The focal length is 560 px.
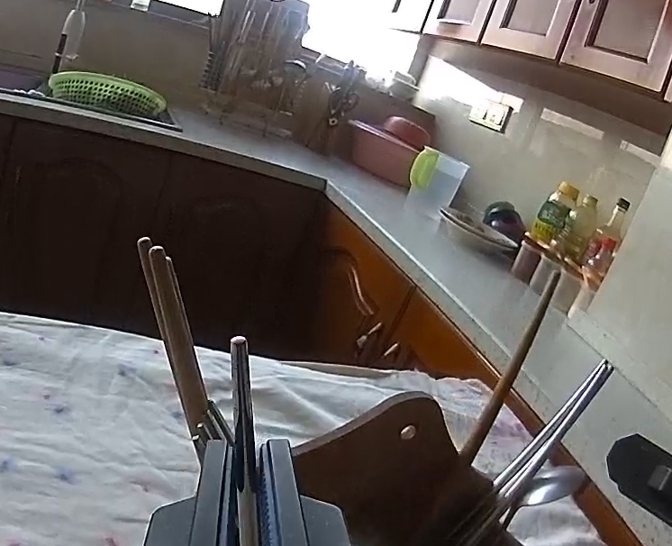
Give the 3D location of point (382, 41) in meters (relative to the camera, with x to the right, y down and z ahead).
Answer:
(0.192, -0.845, 1.913)

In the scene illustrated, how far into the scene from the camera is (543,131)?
1.44 meters

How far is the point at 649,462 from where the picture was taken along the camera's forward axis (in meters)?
0.17

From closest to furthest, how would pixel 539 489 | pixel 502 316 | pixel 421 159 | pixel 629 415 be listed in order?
pixel 539 489
pixel 629 415
pixel 502 316
pixel 421 159

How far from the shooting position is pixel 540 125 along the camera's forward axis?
1.46 m

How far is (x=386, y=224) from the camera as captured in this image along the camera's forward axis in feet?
3.58

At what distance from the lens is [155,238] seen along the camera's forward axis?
1.19 metres

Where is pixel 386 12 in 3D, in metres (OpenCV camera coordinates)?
(0.198, -0.884, 1.740)

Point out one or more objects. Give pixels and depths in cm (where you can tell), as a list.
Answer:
- thin dark-handled utensil (240, 393): 13.6 cm
- metal spoon (552, 487): 22.7 cm
- long wooden handle (512, 370)

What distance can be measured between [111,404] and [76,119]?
83.7cm

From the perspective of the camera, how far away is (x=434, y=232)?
3.945ft

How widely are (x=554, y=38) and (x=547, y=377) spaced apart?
77.9 centimetres

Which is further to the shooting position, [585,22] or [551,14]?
[551,14]

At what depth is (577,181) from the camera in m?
1.31

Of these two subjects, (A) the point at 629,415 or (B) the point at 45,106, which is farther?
(B) the point at 45,106

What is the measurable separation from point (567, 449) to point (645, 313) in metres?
0.40

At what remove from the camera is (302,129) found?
5.284 feet

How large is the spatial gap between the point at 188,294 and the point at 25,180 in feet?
1.53
